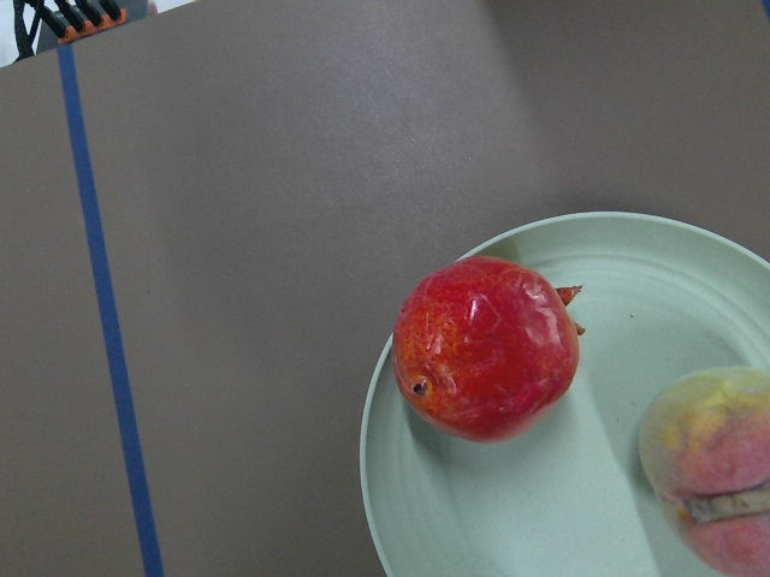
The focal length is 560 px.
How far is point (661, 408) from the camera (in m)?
0.231
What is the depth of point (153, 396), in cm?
30.4
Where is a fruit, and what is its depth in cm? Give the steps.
Pixel: (485, 333)
Edge pixels: (397, 316), (571, 381)
Size in the image = √((571 - 397)² + (381 - 316)²) = 186 px
Actual size ≈ 7.5 cm
Distance = focal length × actual size / size in the image = 560 × 7.5 / 186 = 22.6 cm
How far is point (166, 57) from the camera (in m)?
0.339
